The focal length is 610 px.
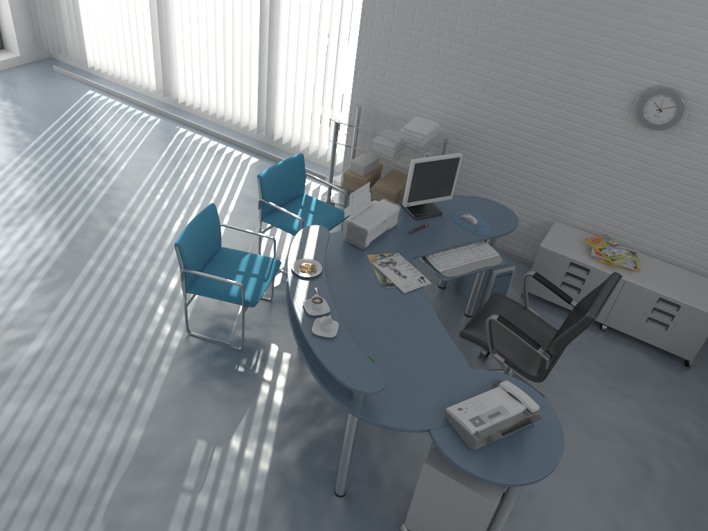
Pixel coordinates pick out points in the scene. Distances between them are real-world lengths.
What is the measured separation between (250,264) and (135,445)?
4.23ft

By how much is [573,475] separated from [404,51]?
3.21m

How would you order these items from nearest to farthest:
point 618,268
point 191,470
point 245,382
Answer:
point 191,470
point 245,382
point 618,268

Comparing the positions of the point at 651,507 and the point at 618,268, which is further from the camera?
the point at 618,268

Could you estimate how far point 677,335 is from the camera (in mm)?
4209

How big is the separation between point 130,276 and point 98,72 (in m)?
3.67

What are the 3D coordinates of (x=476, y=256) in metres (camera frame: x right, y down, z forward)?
(0.76, -0.06, 3.81)

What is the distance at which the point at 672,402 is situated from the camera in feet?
13.1

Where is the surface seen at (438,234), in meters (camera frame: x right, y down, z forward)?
(0.53, -0.19, 3.86)

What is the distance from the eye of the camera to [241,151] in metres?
5.98

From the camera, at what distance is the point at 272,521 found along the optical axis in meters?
3.04

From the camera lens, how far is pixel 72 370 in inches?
143

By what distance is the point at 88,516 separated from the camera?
9.68 feet

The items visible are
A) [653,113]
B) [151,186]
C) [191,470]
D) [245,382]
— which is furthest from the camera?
[151,186]

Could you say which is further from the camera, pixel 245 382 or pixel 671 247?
pixel 671 247

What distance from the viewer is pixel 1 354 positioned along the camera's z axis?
3.66 m

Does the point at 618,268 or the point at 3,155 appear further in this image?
the point at 3,155

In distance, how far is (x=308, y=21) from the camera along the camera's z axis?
5.21 m

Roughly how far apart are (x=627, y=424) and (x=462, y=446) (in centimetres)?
173

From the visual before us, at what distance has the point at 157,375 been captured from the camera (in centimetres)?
368

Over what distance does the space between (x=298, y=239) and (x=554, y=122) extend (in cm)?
219

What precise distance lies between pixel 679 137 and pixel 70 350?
4.11 metres

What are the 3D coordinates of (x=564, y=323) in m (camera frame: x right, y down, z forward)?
(1.19, 0.33, 3.46)
